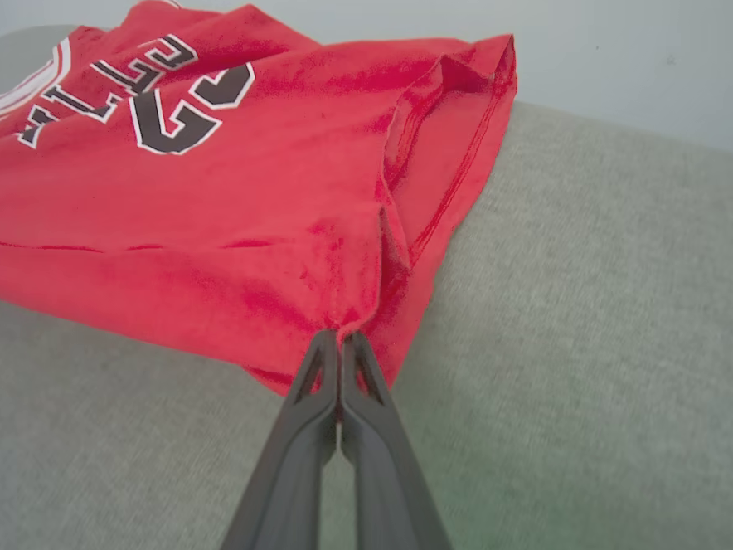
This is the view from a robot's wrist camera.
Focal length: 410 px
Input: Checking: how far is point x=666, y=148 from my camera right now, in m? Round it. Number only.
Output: 0.26
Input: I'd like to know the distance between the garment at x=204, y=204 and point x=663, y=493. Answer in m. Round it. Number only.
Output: 0.23
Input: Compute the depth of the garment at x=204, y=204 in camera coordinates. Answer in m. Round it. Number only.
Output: 0.22
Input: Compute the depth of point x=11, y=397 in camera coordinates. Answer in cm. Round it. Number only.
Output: 18
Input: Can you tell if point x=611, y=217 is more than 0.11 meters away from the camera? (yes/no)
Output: yes
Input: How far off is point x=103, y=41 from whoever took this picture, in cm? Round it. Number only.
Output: 33
